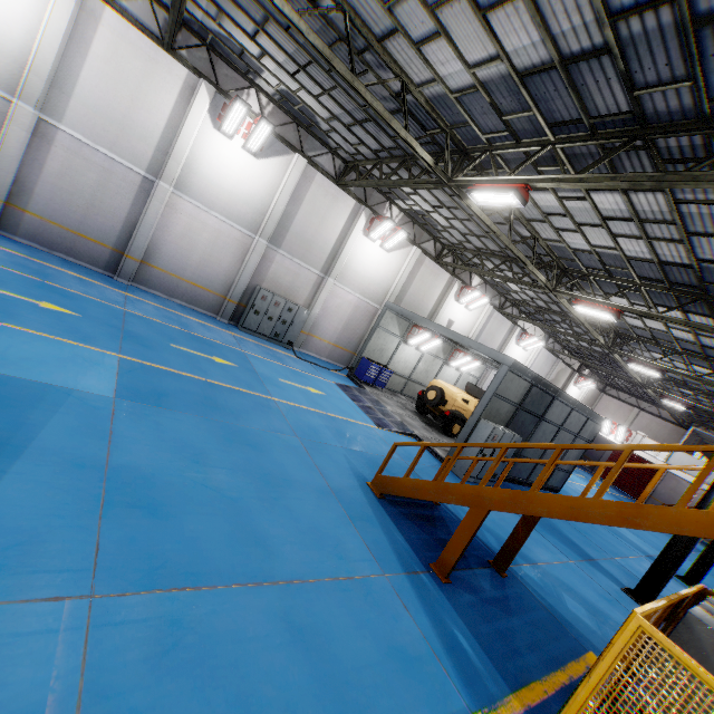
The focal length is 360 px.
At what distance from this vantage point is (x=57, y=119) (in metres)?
11.6

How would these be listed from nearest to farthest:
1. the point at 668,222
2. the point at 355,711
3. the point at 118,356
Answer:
the point at 355,711, the point at 118,356, the point at 668,222

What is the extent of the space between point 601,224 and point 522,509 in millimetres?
9361

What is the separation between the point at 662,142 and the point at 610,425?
2565 cm

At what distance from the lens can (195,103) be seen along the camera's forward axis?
42.4 ft

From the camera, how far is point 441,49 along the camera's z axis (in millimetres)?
7629

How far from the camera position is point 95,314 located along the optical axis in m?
9.67

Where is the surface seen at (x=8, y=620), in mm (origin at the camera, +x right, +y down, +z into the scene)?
(-2829, 2141, 2896)

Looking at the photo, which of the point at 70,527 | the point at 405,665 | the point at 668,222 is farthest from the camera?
the point at 668,222

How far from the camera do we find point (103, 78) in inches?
461

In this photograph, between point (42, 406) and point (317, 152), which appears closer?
point (42, 406)

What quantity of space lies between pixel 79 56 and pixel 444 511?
17.5m

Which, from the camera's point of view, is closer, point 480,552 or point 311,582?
point 311,582

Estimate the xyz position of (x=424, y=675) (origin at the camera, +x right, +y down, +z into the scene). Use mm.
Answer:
(830, 3917, 4391)

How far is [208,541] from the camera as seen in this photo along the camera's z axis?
15.1 ft

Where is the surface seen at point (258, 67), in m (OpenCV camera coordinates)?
(-3.46, -10.14, 12.51)

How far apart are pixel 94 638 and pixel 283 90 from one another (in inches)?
625

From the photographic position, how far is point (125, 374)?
24.6 ft

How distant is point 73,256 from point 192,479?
40.0ft

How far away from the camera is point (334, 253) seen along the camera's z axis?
58.9ft

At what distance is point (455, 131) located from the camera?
33.1 feet

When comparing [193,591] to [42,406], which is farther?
[42,406]

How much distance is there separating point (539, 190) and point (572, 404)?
9574mm
